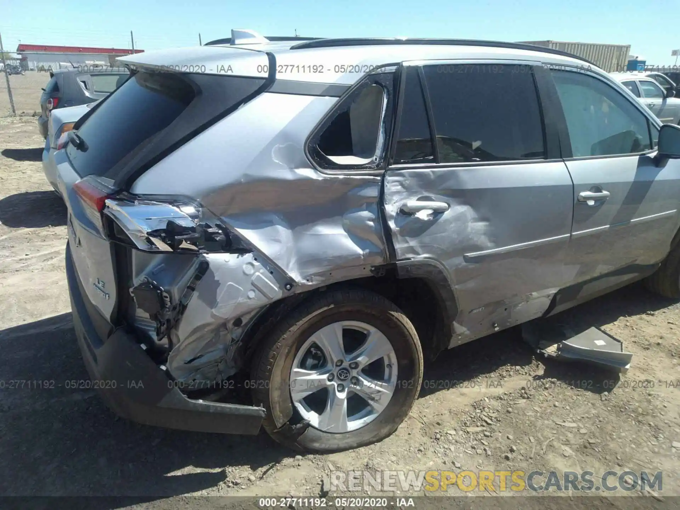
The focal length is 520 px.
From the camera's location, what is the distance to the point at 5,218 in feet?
21.1

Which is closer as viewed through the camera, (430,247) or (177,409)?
(177,409)

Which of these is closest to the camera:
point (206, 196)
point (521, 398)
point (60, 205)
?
point (206, 196)

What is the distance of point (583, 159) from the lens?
10.7ft

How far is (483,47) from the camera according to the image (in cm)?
300

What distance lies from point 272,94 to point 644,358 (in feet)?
10.4

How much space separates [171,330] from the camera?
2.19m

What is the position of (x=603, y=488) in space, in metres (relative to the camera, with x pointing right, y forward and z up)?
(1.30, 2.58, -1.16)

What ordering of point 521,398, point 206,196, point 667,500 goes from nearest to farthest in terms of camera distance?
1. point 206,196
2. point 667,500
3. point 521,398

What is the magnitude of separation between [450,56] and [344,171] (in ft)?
3.11

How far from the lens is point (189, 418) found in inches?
89.3

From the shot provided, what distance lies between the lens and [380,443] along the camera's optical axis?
9.30 feet

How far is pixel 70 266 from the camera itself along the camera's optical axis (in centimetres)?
297

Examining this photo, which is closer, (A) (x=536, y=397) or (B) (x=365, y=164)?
(B) (x=365, y=164)

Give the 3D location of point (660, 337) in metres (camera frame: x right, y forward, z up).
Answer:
(2.45, 3.98, -0.63)

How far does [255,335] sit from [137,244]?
0.68 meters

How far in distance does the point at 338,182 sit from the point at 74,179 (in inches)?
52.3

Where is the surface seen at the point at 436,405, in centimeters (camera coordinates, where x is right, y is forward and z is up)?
(59, 317, -91)

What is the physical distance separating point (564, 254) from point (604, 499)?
1.39 metres

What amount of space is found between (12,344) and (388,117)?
3.04m

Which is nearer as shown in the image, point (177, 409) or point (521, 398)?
point (177, 409)

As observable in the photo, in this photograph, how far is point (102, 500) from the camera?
2410 mm

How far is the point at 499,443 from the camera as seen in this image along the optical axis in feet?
9.38
